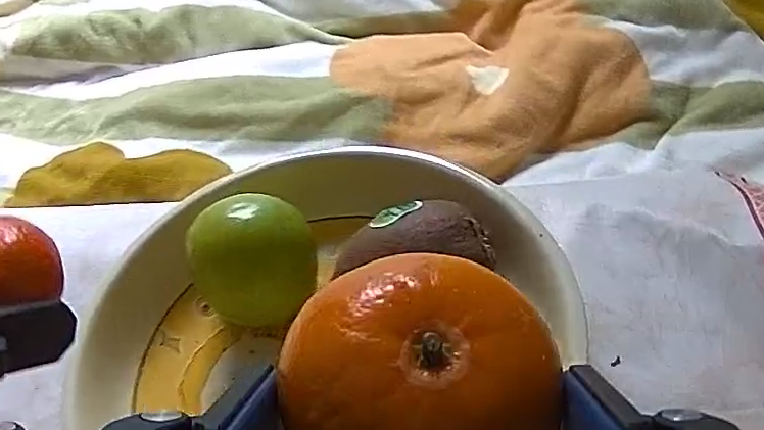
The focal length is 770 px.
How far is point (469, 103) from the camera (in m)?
0.65
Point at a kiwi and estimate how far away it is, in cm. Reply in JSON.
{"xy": [413, 228], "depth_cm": 28.4}
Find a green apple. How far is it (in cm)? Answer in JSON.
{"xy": [253, 250], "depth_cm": 28.9}
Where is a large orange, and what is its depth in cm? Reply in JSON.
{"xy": [418, 371], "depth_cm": 12.2}
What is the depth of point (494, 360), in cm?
12.4
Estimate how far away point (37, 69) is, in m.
0.81
